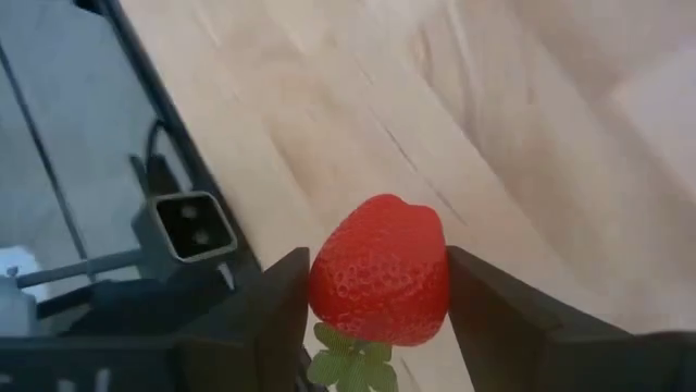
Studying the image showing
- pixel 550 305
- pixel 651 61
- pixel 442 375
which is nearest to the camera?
pixel 550 305

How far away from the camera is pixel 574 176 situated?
148 millimetres

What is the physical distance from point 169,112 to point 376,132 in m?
0.167

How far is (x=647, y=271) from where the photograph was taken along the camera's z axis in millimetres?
139

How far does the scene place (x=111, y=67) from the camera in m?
0.289

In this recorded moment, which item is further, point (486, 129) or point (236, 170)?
point (236, 170)

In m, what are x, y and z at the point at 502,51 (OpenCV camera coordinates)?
(0.070, -0.066, 0.156)

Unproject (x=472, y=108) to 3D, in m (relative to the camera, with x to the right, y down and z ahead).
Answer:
(0.060, -0.042, 0.164)

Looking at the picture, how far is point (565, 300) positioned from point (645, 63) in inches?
3.92

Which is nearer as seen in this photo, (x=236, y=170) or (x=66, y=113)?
(x=236, y=170)

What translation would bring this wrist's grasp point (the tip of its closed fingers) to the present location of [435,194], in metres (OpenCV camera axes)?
(0.034, -0.021, 0.066)

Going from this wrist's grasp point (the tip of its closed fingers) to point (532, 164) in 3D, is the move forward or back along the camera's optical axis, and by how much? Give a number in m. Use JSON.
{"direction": "forward", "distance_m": 0.045}

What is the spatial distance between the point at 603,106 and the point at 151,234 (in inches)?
8.90

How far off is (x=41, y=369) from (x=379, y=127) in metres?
0.168

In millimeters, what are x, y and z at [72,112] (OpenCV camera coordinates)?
(-252, -79, 322)

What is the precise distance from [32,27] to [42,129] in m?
0.099

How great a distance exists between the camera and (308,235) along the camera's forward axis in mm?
212

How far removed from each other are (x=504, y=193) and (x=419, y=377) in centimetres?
10.6

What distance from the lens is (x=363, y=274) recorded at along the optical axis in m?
0.092

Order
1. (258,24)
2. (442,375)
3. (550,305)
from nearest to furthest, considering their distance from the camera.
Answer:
(550,305) → (442,375) → (258,24)

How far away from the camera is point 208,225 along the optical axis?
8.69 inches

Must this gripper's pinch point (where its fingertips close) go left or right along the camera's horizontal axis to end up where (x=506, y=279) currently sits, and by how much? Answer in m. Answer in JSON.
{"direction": "right", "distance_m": 0.027}

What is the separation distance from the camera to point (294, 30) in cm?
20.5

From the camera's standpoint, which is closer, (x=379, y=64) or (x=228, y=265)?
(x=379, y=64)

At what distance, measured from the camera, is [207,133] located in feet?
0.799

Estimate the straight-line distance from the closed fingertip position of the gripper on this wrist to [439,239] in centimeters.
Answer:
1.9

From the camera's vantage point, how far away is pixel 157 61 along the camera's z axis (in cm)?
26.2
